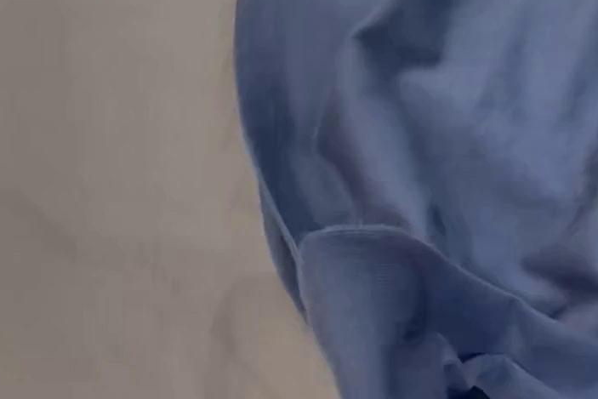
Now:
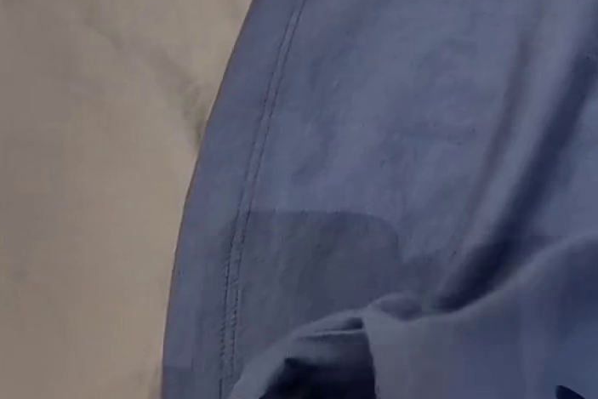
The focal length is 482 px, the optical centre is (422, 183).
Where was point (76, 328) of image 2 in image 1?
[165, 37]
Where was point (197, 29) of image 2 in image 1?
out of view
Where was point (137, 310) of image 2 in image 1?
[211, 18]
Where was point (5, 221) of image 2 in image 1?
[104, 3]
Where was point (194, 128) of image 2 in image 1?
out of view
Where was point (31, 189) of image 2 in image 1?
out of view
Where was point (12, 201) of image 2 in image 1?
out of view
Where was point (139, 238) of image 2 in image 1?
out of view
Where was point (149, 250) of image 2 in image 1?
out of view
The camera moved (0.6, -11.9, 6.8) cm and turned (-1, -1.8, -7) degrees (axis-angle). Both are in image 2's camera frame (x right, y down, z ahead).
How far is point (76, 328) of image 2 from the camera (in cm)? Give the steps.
Same point in image 1: (165, 37)
Lens distortion: too large to triangulate
Estimated depth ≈ 11.3 cm
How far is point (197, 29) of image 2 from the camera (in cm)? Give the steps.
Same point in image 1: out of view, so can't triangulate
Estimated depth ≈ 16.3 cm
